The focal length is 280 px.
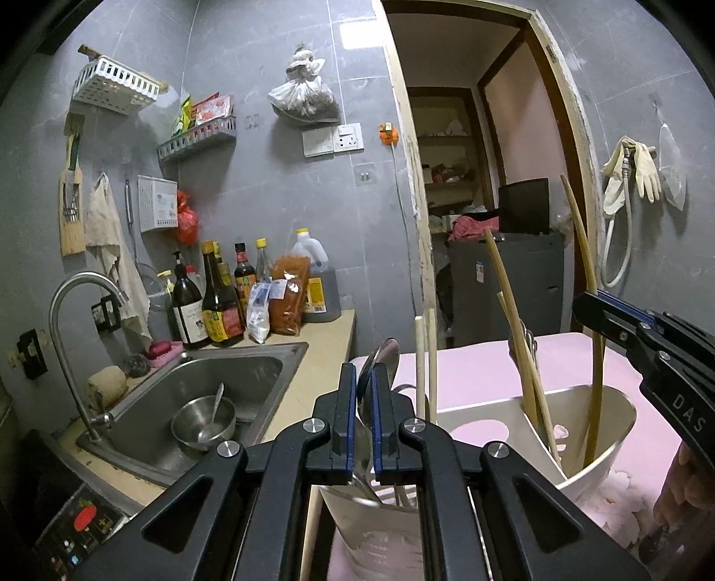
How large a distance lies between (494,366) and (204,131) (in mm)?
905

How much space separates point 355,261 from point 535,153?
4.326 ft

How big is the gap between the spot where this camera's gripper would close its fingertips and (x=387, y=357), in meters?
0.016

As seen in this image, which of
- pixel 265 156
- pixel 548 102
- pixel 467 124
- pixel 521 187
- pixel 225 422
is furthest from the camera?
pixel 467 124

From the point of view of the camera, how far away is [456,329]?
165.9 cm

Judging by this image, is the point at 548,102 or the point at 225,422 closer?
the point at 225,422

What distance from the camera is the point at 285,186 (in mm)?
731

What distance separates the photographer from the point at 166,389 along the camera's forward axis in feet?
1.611

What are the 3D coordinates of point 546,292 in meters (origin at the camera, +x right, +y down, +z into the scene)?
(0.941, -0.047, 1.149)

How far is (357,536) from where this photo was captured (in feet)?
0.356

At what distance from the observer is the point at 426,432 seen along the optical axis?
0.248ft

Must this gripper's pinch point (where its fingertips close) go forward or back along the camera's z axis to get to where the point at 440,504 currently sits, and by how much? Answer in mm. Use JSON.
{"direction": "back", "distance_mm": 83}

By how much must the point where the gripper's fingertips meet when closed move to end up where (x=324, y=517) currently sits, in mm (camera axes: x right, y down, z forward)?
(-33, 171, 69)

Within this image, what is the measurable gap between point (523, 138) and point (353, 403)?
184.1 centimetres

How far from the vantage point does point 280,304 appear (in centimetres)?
66.6

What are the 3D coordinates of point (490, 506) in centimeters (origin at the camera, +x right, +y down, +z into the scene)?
(3.4, 5.3, 5.0)

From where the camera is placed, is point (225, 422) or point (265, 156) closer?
point (225, 422)

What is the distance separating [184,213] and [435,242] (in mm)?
1731

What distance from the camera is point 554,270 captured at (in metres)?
1.127

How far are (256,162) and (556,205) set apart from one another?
4.448 ft

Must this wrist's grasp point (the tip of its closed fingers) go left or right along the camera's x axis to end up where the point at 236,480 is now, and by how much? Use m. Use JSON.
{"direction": "left", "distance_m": 0.032}

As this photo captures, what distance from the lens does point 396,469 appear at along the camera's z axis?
6.5 cm

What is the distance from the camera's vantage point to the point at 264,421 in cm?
32.8

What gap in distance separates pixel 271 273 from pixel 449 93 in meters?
2.058

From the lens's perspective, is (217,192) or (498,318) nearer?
(217,192)

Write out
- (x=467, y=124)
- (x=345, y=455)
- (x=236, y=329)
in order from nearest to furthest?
(x=345, y=455)
(x=236, y=329)
(x=467, y=124)

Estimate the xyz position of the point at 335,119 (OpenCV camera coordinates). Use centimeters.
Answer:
(-6.7, -52.4, 66.4)
